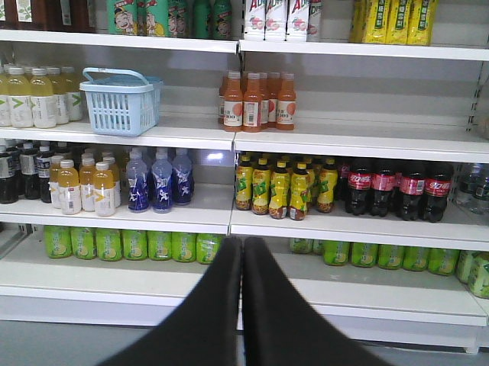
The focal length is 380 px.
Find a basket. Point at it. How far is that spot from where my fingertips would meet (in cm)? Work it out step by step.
Where the fingertips would meet: pixel (242, 265), depth ≈ 12.0 cm
Basket: pixel (118, 106), depth ≈ 112.6 cm
Forward = object depth - fingertip depth = 112.6 - 12.0 = 100.6 cm
Right of the fingertips ≈ -36.6 cm
Down from the fingertips ≈ -22.3 cm
Straight-line distance = √(forward² + right² + down²) = √(100.6² + (-36.6)² + (-22.3)²) = 109.3 cm
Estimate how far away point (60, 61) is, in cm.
148.3
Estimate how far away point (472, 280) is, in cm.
138.3
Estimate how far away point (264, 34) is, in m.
1.17
